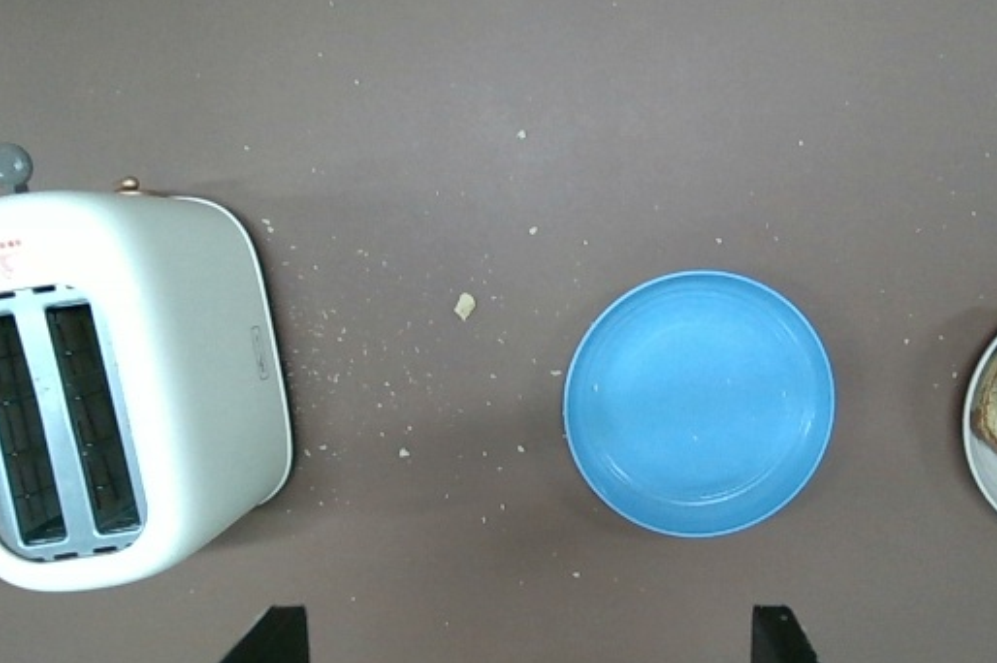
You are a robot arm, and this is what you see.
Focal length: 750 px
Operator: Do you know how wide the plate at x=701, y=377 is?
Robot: 7.8 inches.
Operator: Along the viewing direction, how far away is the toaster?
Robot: 15.8 inches.
